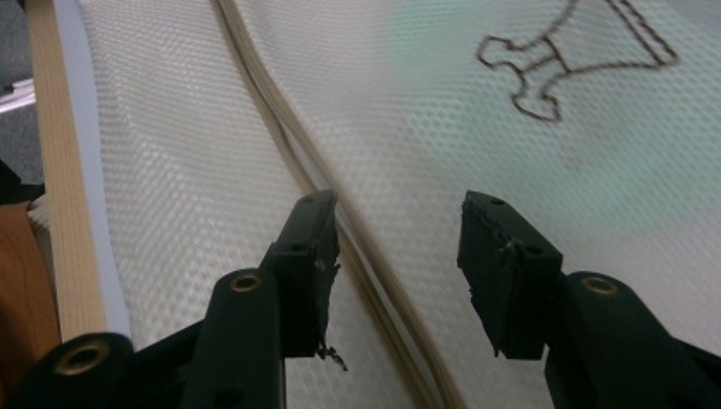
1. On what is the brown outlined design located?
On the white textured fabric
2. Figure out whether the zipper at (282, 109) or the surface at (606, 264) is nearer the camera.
The surface at (606, 264)
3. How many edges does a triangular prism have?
A triangular prism has nine edges.
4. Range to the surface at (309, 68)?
179 mm
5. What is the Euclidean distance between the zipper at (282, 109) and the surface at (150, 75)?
73 mm
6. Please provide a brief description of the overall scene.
A pale, textured fabric fills most of the view, crossed by a long beige strip and bearing a brown outlined design at the upper right. Two black gripper fingers extend into the foreground. A light wooden edge runs along the left side.
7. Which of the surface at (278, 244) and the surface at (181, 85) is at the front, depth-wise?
The surface at (278, 244)
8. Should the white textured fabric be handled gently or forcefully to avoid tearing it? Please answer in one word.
Gently
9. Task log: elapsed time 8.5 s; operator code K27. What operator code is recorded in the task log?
The recorded operator code is K27.
